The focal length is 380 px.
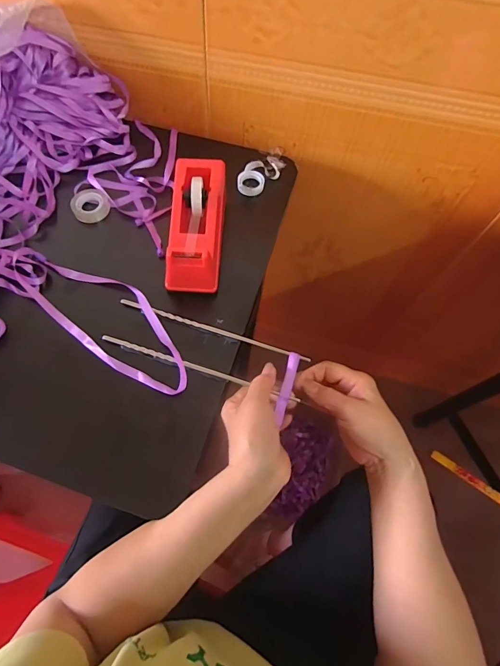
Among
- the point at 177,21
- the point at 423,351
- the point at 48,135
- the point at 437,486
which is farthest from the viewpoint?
the point at 437,486

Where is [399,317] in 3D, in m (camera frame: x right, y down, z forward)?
(0.337, -0.035, 0.904)

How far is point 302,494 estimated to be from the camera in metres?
0.986

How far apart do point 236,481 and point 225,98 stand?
1.665ft

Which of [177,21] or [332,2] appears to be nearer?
[332,2]

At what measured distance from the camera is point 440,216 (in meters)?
0.638

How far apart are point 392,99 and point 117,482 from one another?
0.551m

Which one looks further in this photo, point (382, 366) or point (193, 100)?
point (382, 366)

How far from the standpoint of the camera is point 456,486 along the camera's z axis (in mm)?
1275

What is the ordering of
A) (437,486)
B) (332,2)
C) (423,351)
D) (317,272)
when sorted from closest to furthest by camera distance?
1. (332,2)
2. (317,272)
3. (423,351)
4. (437,486)

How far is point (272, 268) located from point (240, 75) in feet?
1.272

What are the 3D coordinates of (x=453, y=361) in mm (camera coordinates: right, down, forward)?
(463, 65, 918)

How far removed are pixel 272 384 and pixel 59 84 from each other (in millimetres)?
523

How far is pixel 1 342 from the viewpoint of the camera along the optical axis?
42.8 cm

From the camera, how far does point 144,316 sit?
43.2cm

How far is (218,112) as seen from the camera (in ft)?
1.839

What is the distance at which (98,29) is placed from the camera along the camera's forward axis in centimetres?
49.4

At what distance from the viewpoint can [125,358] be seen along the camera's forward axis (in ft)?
1.350

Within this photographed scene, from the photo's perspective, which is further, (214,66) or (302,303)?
(302,303)

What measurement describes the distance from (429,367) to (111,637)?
0.881 m

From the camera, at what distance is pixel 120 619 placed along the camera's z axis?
0.993 ft

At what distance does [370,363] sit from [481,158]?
572 mm

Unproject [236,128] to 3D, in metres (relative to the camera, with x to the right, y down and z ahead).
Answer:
(-0.022, -0.311, 0.580)
